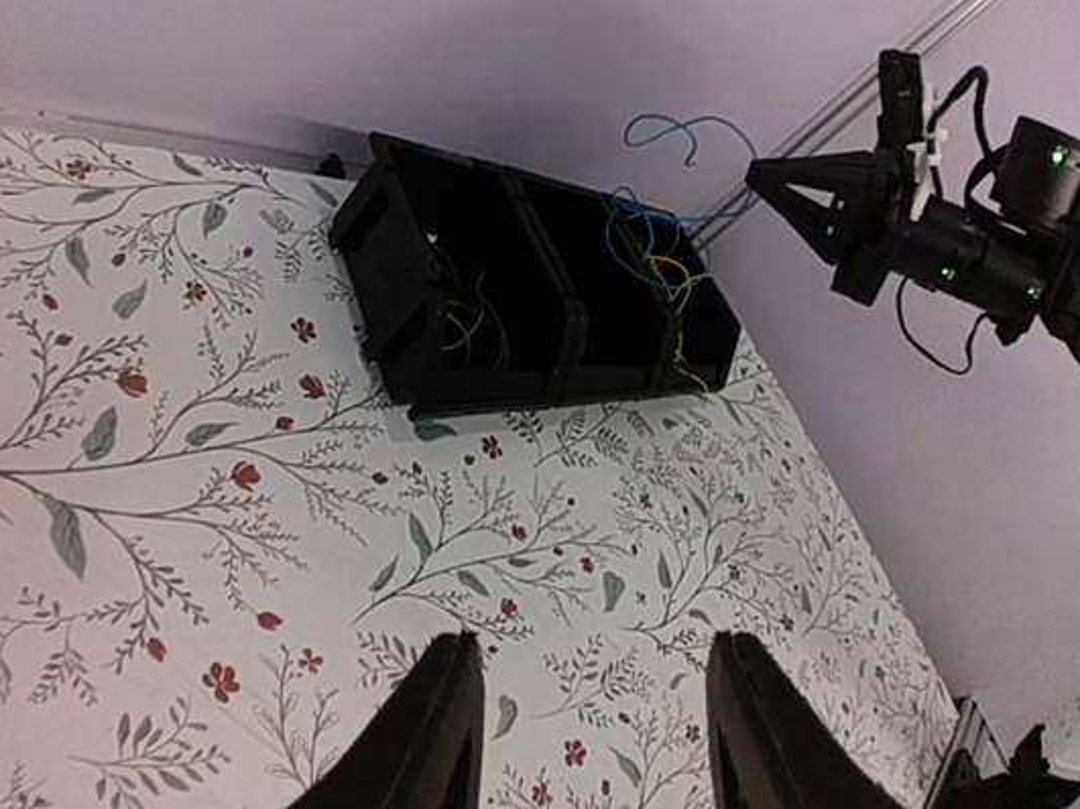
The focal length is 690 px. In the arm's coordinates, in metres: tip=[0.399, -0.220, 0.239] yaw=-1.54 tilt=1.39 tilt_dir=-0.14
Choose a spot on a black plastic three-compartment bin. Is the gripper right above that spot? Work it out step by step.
Black plastic three-compartment bin: at (499, 295)
Going straight down, the gripper lands at: (204, 778)
Error right in the picture ≈ 0.083 m
Error up in the picture ≈ 0.342 m
Picture right, in the arm's axes = (cos(yaw), sin(yaw)) = (cos(-1.54), sin(-1.54)) = (0.031, -1.000)
Picture up, in the arm's axes = (-sin(yaw), cos(yaw)) = (1.000, 0.031)
Move = error right × picture right + error up × picture up = 0.083 × (0.031, -1.000) + 0.342 × (1.000, 0.031) = (0.345, -0.072) m
Goal = tip + move = (0.399, -0.220) + (0.345, -0.072) = (0.744, -0.292) m
Distance to move = √(0.345² + (-0.072)²) = 0.352 m
Lined up (within 0.02 m)? 0.352 ≥ 0.02, so no
